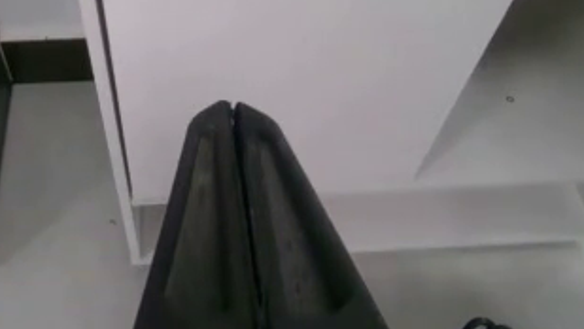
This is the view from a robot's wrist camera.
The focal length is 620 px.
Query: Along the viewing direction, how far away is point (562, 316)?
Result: 60 centimetres
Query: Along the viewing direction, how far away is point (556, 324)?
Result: 60 centimetres
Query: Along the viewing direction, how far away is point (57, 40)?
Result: 62 centimetres
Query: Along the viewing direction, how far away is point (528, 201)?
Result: 63 centimetres
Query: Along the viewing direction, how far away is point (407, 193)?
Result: 62 centimetres
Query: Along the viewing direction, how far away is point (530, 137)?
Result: 54 centimetres
